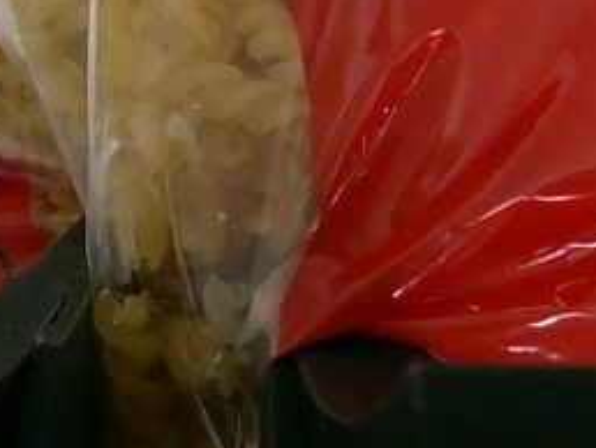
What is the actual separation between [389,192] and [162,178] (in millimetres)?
24

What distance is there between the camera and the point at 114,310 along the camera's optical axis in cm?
9.8

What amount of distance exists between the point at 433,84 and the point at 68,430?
0.051 m

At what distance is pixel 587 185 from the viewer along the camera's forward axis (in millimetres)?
88

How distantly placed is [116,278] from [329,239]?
0.025 m

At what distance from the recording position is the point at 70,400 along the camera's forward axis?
0.091 metres

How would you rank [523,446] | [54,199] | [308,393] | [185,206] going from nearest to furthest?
[523,446] < [308,393] < [185,206] < [54,199]

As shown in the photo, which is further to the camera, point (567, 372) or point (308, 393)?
point (308, 393)

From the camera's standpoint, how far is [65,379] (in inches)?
3.50

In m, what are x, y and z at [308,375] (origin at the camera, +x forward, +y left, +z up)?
(0.079, -0.001, -0.012)

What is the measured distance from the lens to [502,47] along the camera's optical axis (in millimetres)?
90

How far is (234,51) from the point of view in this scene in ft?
0.312

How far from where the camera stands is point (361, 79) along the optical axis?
9.1 centimetres

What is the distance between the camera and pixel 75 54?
104mm

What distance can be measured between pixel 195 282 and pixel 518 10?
4.3cm

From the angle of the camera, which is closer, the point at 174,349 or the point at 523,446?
the point at 523,446

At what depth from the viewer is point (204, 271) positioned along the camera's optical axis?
0.095m

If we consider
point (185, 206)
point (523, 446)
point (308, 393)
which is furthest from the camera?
point (185, 206)

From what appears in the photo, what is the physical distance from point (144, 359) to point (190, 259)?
0.012 meters

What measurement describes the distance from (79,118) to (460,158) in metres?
0.044

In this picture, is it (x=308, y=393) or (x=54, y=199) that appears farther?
(x=54, y=199)

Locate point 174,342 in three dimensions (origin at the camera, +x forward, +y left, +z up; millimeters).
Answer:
(96, 13, -12)

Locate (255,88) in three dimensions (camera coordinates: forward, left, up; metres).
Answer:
(0.094, 0.005, 0.014)
